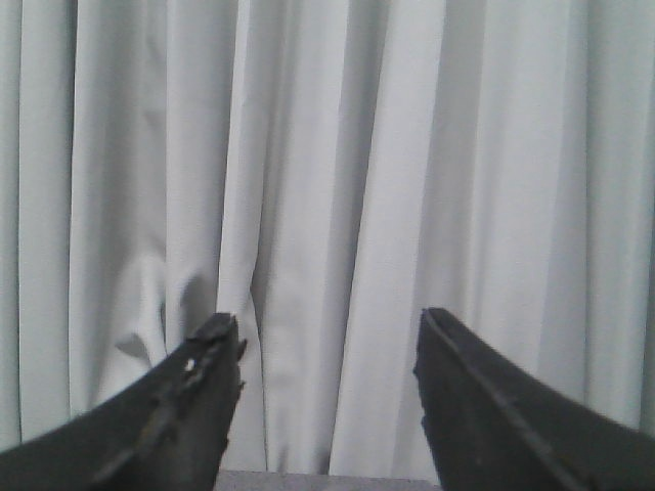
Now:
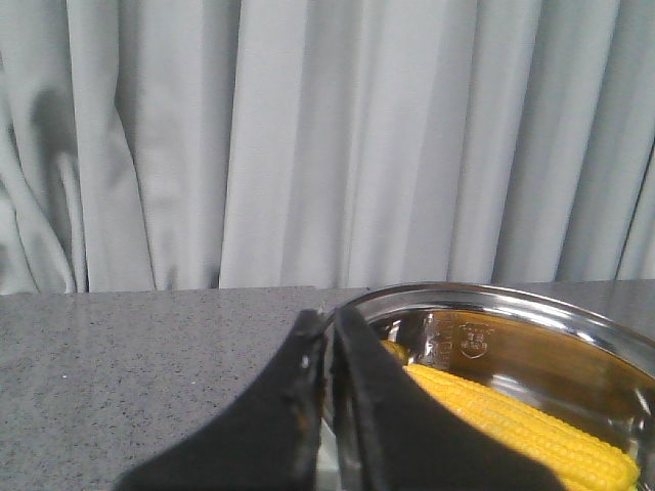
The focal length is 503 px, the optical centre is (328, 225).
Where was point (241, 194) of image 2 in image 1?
[355, 375]
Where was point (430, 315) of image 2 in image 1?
out of view
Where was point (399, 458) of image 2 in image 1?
on the gripper
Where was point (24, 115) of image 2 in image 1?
[175, 297]
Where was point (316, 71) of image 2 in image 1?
[429, 259]
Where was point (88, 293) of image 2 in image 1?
hidden
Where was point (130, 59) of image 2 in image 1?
[266, 251]
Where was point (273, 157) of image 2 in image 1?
[388, 339]
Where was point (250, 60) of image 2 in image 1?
[368, 251]
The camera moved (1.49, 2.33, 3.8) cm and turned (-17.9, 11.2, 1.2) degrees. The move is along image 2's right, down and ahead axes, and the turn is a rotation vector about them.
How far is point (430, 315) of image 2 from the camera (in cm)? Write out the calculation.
Same point in image 1: out of view, so can't triangulate
Depth ≈ 38.8 cm
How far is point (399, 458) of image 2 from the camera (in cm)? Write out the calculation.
Same point in image 1: it moves with the camera, so can't triangulate
Depth ≈ 5.6 cm
